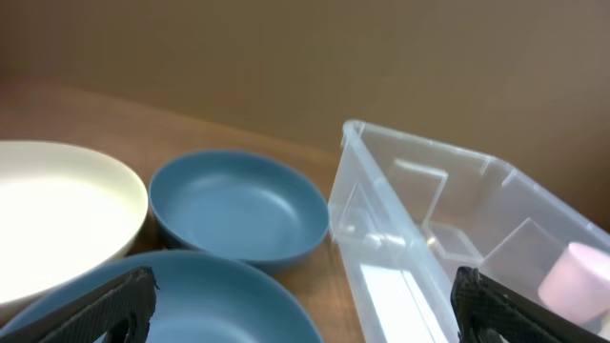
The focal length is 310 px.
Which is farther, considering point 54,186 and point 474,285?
point 54,186

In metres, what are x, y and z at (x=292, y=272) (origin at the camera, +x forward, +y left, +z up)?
(0.326, 0.015, -0.106)

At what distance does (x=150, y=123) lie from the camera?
52.0 centimetres

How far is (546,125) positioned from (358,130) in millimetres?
491

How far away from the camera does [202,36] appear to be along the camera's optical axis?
1.689 ft

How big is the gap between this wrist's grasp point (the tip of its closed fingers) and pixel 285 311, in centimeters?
16.3

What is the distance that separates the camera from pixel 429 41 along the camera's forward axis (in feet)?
1.745

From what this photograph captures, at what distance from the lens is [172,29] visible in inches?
19.97

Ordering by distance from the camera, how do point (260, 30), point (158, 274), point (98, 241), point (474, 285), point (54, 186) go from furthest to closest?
point (260, 30) → point (54, 186) → point (98, 241) → point (158, 274) → point (474, 285)

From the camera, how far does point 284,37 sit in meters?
0.520

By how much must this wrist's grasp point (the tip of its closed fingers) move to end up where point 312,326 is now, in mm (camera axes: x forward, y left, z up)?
(129, -5, -78)

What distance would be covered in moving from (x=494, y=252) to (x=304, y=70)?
1.356ft

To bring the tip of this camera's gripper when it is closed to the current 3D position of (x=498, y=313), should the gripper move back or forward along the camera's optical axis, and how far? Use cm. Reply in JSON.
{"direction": "back", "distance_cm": 2.2}

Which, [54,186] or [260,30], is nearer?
[54,186]

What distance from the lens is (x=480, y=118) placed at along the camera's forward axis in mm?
613

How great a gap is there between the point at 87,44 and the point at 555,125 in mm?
891

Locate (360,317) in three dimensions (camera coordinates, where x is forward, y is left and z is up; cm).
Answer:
(29.8, -5.2, -14.1)

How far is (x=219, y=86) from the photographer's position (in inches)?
22.03

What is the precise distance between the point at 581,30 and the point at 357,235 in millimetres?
557

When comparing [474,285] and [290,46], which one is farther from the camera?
[290,46]

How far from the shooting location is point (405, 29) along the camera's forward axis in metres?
0.520

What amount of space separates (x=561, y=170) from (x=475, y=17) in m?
0.420

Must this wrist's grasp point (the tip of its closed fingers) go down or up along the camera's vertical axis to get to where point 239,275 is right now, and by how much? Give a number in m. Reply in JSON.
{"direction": "down", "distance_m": 0.051}

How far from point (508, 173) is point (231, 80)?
46.7 cm

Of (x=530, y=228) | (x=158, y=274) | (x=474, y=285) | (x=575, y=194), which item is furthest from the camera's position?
(x=575, y=194)

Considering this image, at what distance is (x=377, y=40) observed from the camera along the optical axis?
529mm

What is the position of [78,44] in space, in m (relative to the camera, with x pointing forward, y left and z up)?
(0.513, 0.383, 0.215)
